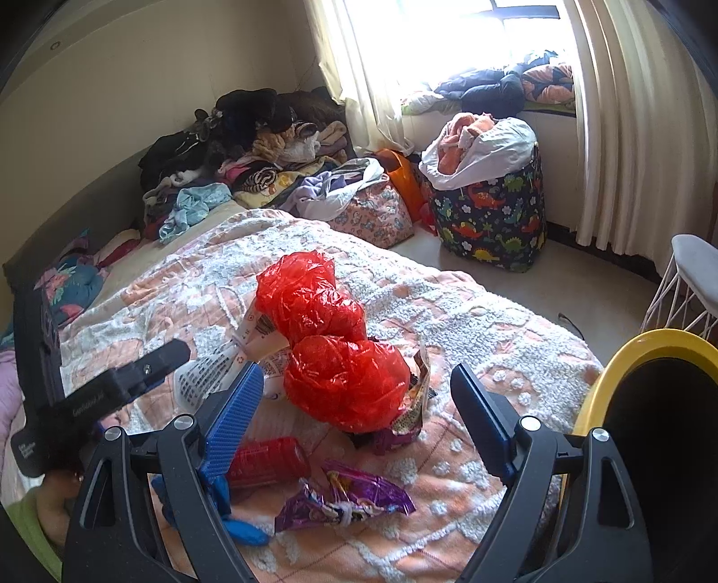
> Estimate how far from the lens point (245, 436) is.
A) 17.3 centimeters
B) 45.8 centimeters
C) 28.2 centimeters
A
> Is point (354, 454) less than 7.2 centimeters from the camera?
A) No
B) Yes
A
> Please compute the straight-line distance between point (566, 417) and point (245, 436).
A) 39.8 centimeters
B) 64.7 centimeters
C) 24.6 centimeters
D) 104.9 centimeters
C
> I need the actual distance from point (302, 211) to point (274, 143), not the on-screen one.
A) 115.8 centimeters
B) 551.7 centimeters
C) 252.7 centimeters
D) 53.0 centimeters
D
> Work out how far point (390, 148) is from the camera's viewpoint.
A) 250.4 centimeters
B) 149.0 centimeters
B
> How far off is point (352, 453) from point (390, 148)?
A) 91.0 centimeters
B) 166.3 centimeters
B
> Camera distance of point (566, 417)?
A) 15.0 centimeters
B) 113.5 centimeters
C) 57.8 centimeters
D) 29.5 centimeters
A
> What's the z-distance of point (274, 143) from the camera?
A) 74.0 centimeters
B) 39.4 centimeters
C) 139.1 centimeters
C
